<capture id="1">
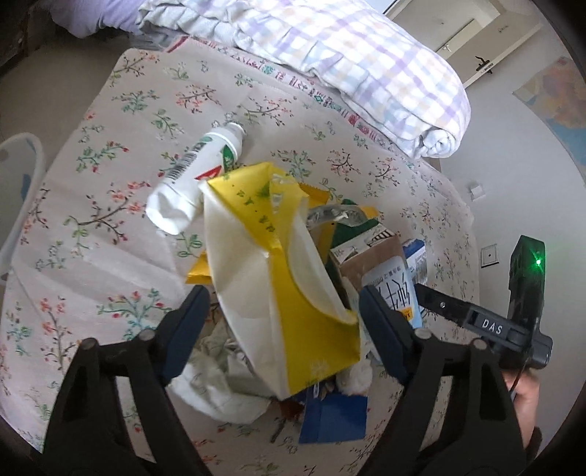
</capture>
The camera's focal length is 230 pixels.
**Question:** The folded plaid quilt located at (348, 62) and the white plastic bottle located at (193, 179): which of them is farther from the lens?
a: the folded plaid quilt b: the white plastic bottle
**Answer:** a

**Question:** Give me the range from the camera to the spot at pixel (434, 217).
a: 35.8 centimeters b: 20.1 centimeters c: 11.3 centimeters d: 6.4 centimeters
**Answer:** a

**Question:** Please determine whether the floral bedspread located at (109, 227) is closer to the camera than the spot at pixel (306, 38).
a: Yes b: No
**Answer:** a

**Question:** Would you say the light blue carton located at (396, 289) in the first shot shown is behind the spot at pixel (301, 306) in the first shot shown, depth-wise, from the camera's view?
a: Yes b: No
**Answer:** a

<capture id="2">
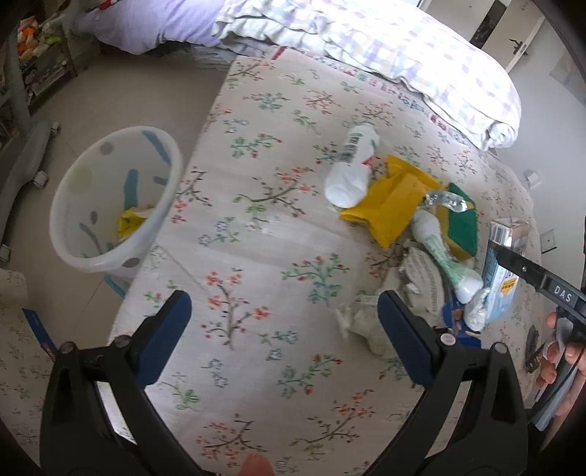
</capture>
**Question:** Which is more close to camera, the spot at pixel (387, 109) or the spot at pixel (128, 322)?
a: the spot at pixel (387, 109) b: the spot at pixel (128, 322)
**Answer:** b

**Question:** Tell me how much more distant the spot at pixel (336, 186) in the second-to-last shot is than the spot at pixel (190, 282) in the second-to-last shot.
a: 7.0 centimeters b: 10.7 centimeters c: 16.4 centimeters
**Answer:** b

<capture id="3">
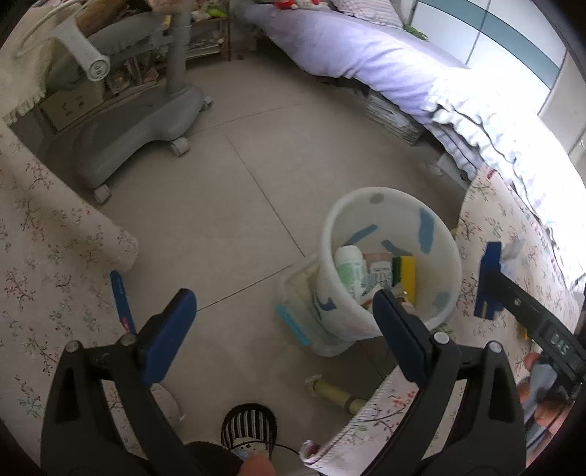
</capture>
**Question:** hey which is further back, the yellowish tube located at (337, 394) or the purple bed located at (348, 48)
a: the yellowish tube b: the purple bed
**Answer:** b

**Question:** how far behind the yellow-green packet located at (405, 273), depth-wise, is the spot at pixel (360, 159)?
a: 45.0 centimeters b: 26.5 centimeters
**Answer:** a

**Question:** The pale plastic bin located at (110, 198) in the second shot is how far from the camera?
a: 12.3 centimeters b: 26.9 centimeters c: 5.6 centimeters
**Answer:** b

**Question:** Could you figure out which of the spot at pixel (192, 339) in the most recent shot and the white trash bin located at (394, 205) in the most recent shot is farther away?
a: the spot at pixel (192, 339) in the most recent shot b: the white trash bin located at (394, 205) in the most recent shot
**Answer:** a

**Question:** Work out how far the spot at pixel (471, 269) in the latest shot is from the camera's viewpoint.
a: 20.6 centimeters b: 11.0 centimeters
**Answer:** a

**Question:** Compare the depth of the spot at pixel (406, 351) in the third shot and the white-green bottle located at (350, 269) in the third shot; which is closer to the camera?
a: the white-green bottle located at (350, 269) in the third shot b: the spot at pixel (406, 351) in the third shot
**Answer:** b

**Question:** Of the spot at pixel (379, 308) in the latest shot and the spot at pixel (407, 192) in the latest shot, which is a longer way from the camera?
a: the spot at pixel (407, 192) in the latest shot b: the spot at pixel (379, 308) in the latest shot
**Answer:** a

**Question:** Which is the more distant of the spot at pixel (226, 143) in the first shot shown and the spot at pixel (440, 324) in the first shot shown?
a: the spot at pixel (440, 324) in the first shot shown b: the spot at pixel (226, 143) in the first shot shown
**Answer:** a

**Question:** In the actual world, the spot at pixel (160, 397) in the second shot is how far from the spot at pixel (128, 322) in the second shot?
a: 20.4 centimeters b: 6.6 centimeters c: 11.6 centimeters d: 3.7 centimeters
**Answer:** b

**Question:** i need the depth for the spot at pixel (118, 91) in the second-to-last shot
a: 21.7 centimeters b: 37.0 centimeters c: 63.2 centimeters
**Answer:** c

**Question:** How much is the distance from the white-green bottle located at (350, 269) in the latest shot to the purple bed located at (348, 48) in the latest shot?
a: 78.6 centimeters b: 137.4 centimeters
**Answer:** a

